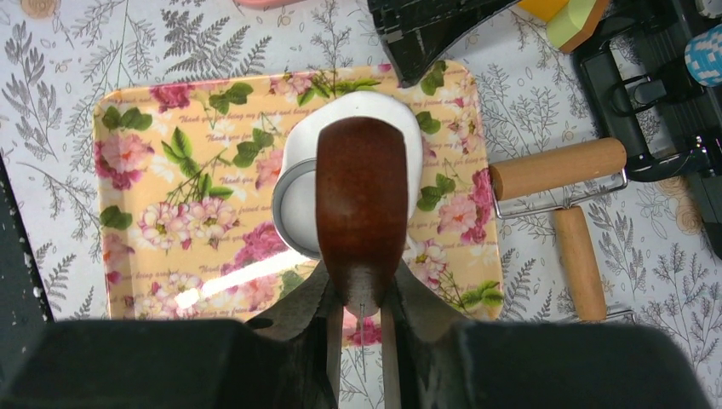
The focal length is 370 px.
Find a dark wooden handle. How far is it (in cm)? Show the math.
Position in the image: (362, 195)
Endpoints: (316, 217), (406, 217)
Apparent size = 406 − 316 = 90 px
Physical size ≈ 1.6 cm
Distance from the camera = focal length × physical size ÷ apparent size = 370 × 1.6 ÷ 90 = 6.6 cm
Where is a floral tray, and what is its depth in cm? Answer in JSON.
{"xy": [191, 136], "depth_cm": 28.8}
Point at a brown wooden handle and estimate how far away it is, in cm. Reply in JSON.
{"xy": [572, 232], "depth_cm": 28.7}
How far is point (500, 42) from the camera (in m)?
0.32
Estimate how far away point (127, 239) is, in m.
0.28
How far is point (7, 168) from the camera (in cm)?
28.1
